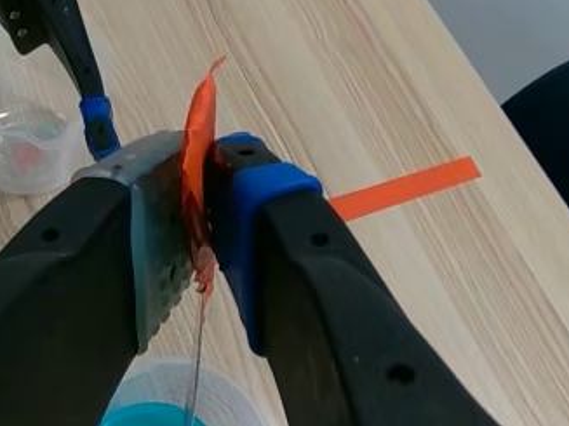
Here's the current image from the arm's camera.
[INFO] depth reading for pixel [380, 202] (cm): 51.1
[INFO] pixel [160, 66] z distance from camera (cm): 50.3
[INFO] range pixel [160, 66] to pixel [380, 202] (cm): 19.3
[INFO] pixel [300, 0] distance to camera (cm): 58.0
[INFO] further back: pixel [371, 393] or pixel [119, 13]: pixel [119, 13]
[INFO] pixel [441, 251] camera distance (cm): 50.8
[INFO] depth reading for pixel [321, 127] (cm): 52.5
